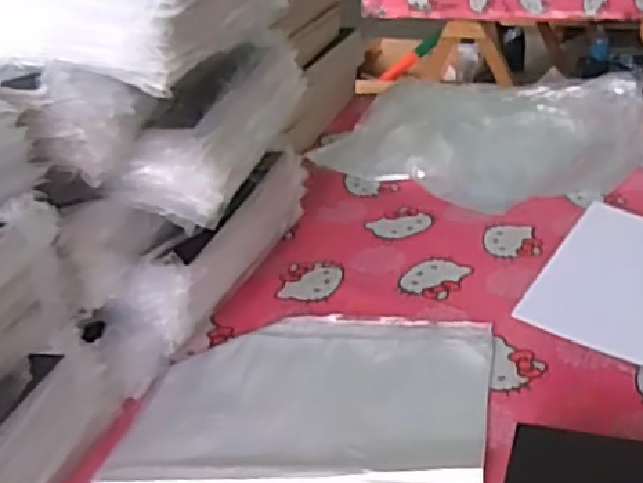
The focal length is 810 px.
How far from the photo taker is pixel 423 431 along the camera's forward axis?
0.731m

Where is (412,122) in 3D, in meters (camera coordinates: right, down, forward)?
(0.145, -0.187, 1.266)

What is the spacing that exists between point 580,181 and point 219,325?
542mm

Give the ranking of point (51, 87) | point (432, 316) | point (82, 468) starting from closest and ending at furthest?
1. point (51, 87)
2. point (82, 468)
3. point (432, 316)

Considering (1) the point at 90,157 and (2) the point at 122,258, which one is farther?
(2) the point at 122,258

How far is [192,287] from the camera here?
80.1 centimetres

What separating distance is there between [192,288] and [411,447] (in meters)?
0.251

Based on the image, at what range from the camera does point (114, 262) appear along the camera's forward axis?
77.2cm

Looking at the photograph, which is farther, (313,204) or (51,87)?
(313,204)

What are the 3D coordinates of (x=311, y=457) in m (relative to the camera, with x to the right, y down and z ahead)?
(-0.003, 0.184, 0.726)

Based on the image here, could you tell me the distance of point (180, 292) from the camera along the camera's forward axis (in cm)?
79.9

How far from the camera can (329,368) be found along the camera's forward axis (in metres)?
0.828

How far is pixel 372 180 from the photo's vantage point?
46.95 inches

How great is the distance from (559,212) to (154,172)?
54.6 centimetres

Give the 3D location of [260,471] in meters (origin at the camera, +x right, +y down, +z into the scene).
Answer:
(-0.045, 0.190, 0.718)

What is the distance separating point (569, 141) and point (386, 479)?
724mm

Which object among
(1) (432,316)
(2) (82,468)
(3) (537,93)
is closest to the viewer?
(2) (82,468)

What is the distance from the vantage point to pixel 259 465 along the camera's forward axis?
72.5 cm

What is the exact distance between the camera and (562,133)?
1.244 metres

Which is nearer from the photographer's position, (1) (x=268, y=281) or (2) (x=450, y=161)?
(1) (x=268, y=281)

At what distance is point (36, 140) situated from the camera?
66.9 centimetres

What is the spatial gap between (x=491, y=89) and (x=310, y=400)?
0.796 meters

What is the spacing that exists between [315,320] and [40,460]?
0.313m
